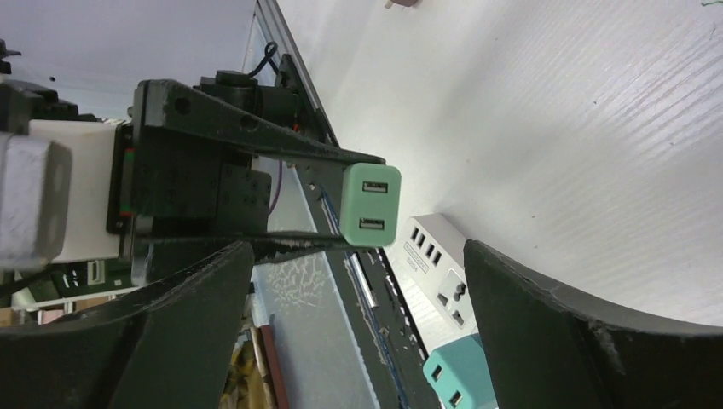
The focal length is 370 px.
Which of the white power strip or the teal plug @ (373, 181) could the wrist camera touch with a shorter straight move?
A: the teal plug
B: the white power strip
A
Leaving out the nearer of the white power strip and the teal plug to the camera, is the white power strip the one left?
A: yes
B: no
A
